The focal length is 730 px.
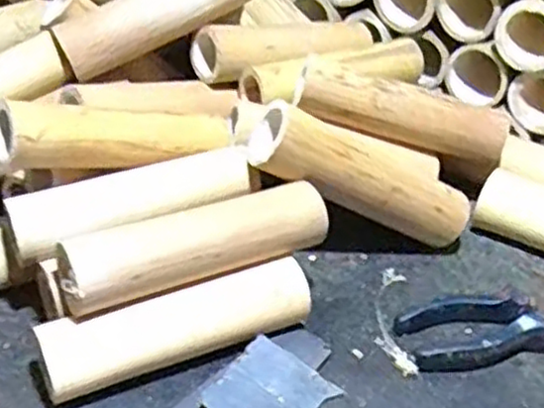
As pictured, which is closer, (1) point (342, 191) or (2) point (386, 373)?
(2) point (386, 373)

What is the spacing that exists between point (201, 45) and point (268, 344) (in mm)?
285

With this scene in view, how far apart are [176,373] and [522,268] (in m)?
0.30

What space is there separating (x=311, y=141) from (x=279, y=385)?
170 mm

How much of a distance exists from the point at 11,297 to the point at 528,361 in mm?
378

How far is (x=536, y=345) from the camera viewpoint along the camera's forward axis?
0.52m

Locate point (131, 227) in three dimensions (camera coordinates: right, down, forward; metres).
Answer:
(-0.091, 0.015, 0.473)

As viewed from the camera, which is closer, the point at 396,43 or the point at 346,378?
the point at 346,378

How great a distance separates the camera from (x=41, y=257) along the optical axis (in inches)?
19.21

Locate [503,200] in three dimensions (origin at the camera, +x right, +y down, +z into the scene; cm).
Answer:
(19.3, -0.3, 61.0)

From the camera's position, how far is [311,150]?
20.51 inches

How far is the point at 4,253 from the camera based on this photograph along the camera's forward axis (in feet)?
1.73

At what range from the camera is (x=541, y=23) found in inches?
24.71

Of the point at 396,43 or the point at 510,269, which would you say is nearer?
the point at 510,269

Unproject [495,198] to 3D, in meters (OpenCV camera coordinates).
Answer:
(0.186, -0.005, 0.609)

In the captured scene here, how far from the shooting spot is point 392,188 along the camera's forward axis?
1.820 ft

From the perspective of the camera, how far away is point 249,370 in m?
0.48

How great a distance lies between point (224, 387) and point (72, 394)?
9.4 centimetres

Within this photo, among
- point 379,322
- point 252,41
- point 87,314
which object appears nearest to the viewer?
point 87,314

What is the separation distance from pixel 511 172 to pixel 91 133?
0.35 meters

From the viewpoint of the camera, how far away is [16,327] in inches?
20.20

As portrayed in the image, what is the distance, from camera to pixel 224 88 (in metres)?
0.66

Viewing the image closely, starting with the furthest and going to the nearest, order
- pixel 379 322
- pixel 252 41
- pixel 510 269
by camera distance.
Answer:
pixel 252 41 > pixel 510 269 > pixel 379 322
